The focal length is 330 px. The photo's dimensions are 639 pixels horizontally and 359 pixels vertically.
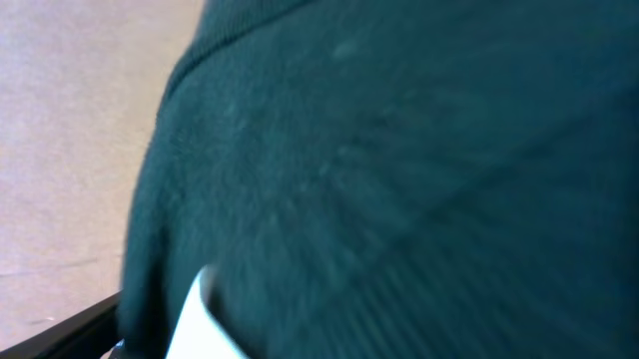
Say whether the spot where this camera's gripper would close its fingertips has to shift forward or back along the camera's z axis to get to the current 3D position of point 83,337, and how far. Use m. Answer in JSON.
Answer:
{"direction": "back", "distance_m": 0.032}

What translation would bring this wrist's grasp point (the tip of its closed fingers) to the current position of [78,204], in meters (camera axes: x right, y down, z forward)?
(-0.227, -0.009, 0.212)

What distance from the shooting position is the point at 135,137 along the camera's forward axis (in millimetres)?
292

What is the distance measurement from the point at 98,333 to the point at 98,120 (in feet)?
0.84

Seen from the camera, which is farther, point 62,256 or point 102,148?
point 62,256

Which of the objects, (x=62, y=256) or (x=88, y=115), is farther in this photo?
(x=62, y=256)

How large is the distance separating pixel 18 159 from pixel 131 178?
0.08 m

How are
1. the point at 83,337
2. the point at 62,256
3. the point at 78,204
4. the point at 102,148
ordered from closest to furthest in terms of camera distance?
1. the point at 83,337
2. the point at 102,148
3. the point at 78,204
4. the point at 62,256

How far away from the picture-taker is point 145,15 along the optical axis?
0.783 feet

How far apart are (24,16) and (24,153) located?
0.11m

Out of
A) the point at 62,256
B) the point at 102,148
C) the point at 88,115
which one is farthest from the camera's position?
the point at 62,256

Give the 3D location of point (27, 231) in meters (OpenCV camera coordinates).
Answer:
(-0.269, 0.050, 0.298)

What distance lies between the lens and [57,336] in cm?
6.2

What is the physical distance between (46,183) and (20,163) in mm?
27

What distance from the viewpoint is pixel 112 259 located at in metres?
0.37

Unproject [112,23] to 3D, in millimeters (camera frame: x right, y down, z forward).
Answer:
(-148, -112, 232)

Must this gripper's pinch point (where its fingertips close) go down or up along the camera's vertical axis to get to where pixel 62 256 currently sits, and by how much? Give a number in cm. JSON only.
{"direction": "down", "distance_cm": 4.7}

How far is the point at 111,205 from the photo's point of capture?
0.33 metres

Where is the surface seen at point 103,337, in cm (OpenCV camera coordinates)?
(-4.6, 3.5, 6.9)

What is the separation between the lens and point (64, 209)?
0.993ft

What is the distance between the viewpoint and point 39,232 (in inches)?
12.00

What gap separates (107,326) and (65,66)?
0.24 m

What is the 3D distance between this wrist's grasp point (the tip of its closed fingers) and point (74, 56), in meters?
0.26

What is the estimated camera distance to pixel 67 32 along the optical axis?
223 mm

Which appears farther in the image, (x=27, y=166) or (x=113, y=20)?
(x=27, y=166)

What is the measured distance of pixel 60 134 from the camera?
261 millimetres

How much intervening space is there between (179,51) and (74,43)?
0.07m
